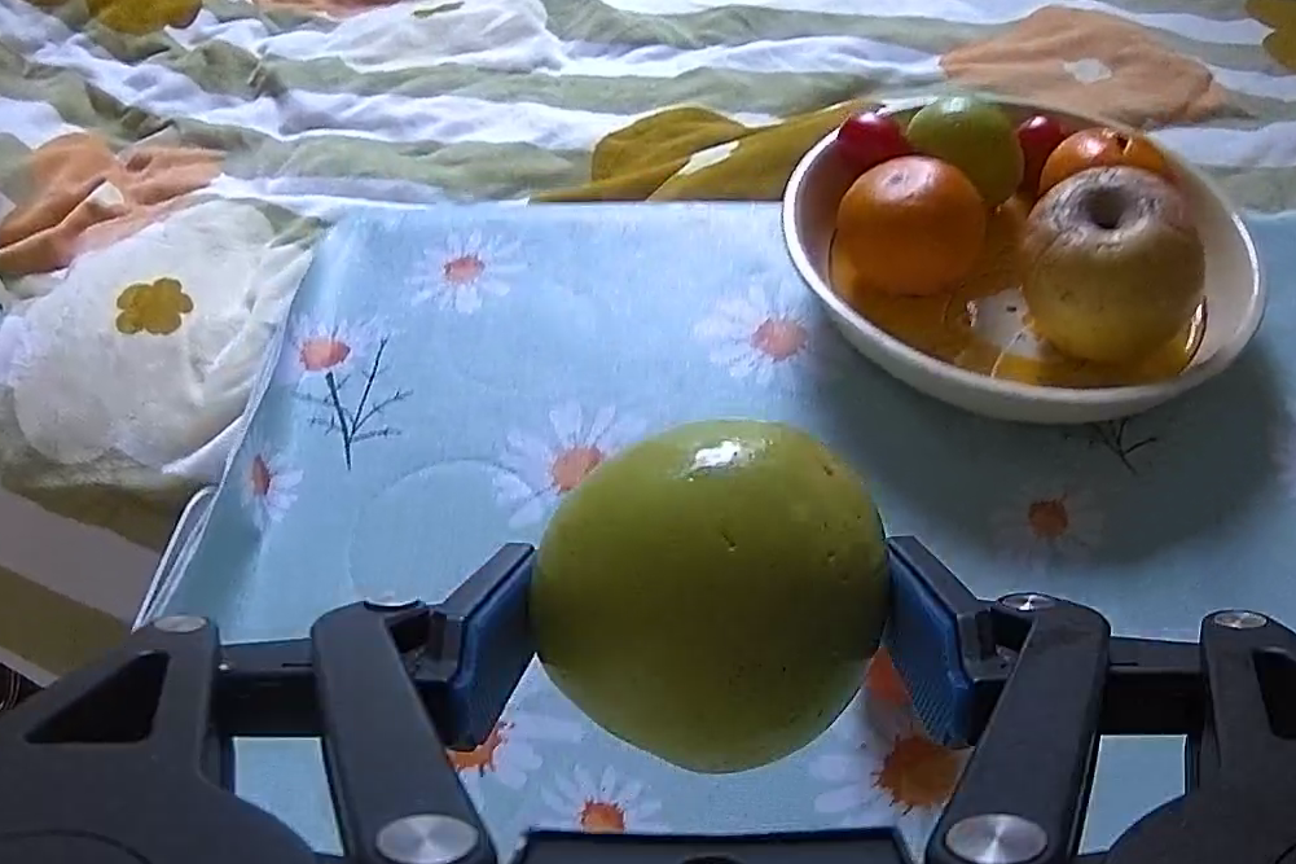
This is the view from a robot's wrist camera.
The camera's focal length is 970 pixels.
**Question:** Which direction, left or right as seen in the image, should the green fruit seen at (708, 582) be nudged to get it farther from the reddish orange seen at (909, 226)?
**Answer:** left

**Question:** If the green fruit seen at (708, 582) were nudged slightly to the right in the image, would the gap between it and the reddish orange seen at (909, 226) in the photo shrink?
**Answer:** yes

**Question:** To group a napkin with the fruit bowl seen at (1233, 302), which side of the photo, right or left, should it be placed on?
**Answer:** right

